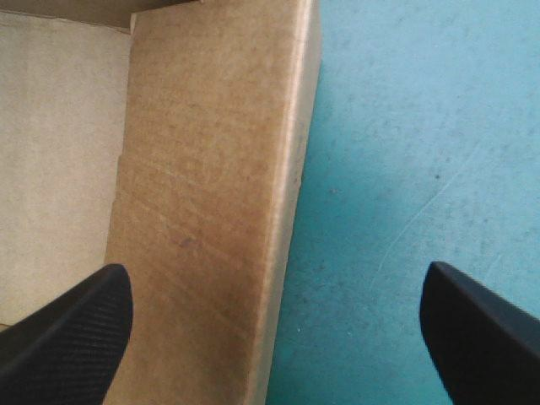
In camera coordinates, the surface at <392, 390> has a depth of 21.8 cm.
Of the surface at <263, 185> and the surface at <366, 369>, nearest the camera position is the surface at <263, 185>.
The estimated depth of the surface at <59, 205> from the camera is 23.3 cm.
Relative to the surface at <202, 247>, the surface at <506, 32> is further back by 6.5 cm.
